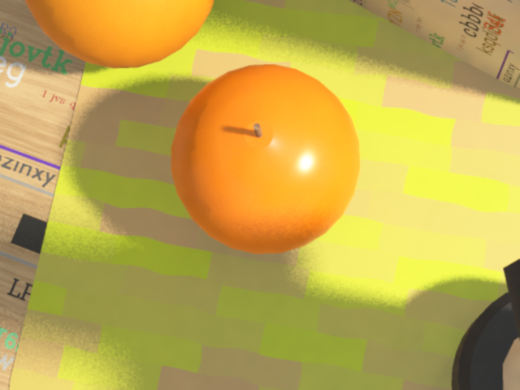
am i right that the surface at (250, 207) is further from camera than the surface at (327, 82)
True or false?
false
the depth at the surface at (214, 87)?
roughly 16.4 inches
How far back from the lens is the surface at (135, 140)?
roughly 18.7 inches
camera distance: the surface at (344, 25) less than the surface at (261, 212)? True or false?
false
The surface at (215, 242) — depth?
roughly 18.2 inches
